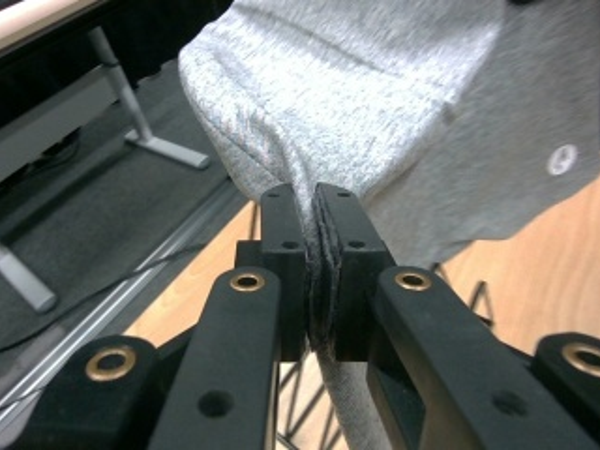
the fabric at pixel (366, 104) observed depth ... 15.5cm
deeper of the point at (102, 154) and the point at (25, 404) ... The point at (102, 154)
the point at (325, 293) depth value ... 9.3cm
